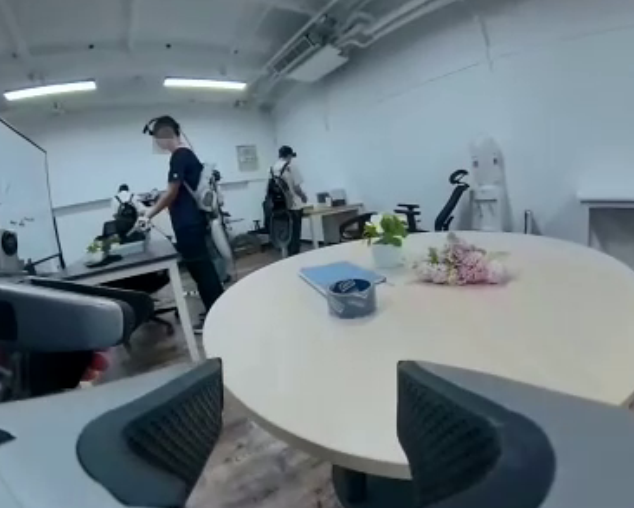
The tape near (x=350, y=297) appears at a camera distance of 0.5 metres.
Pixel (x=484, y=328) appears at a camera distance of 0.4 metres.
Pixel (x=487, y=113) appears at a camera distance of 2.3 metres.
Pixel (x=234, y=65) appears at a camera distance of 3.6 metres.
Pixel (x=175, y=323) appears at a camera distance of 2.3 metres.
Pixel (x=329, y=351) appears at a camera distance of 0.4 metres.
